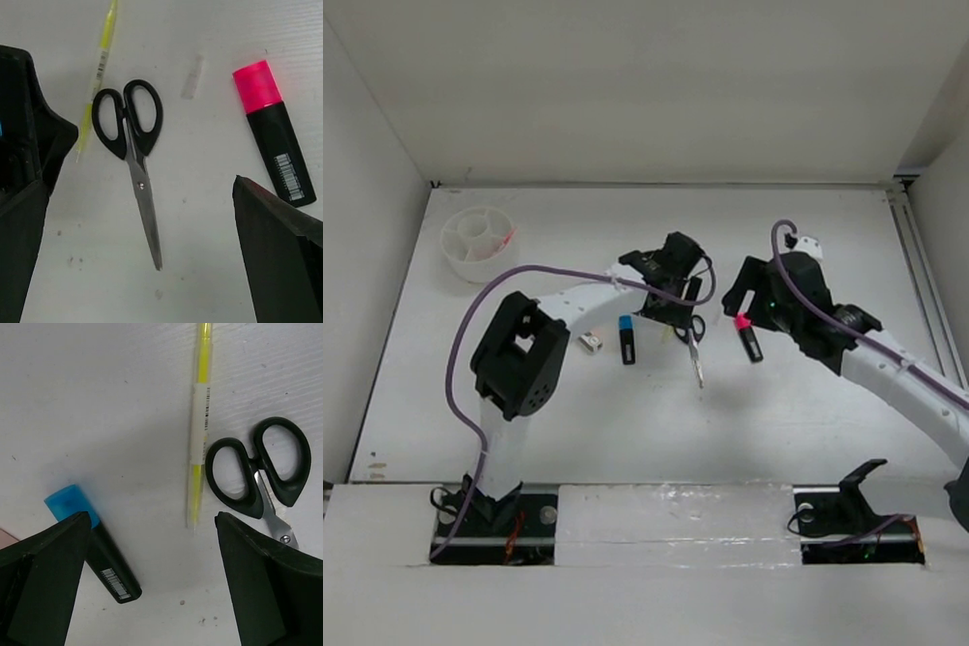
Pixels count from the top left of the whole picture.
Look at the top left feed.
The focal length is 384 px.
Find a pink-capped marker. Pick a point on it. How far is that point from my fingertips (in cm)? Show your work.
Where the fingertips would meet: pixel (139, 187), depth ≈ 14.9 cm
Pink-capped marker: pixel (274, 131), depth ≈ 26.4 cm
Ahead = object depth − fingertip depth = 26.4 − 14.9 = 11.5 cm
Right of the fingertips ≈ 8.9 cm
Down from the fingertips ≈ -2.3 cm
Distance = √(ahead² + right² + down²) = √(11.5² + 8.9² + (-2.3)²) = 14.7 cm
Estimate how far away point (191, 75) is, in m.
0.30
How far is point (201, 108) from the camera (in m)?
0.30
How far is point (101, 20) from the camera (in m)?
0.34
